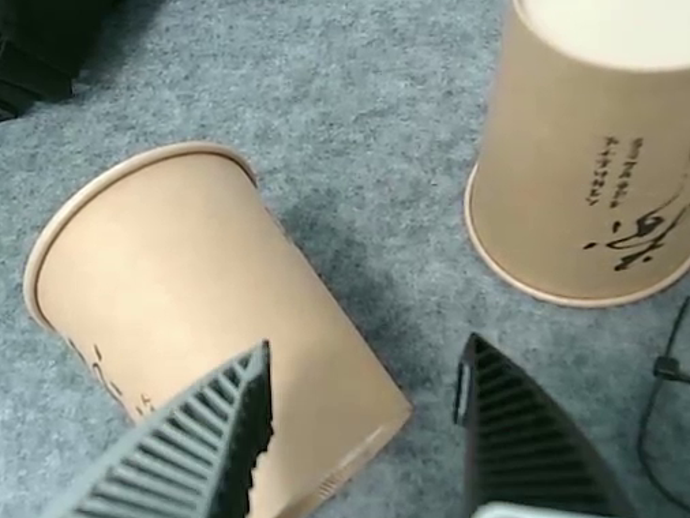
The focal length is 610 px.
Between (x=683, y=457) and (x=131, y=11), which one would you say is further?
(x=131, y=11)

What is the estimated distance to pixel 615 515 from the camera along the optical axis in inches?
3.29

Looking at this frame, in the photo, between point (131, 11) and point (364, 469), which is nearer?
point (364, 469)

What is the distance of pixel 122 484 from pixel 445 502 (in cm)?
12.5

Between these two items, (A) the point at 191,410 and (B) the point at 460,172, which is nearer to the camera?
(A) the point at 191,410

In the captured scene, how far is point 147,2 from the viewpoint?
312 mm

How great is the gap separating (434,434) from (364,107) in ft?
0.447

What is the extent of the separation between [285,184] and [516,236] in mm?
95

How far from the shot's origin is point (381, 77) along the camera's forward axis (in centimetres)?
26.4

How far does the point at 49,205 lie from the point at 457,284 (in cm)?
17.7

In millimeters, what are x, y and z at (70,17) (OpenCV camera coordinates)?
(-135, -119, 299)

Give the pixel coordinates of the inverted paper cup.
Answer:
[611,113]

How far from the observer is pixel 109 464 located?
92mm

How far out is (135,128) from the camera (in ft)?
0.902

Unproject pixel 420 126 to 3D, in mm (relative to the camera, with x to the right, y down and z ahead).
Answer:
(31, -54, 250)

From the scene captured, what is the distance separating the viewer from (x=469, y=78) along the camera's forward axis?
10.12 inches

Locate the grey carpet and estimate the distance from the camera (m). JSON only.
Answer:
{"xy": [352, 45], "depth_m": 0.274}

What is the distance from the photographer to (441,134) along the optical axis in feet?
0.808

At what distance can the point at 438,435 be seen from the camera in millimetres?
195
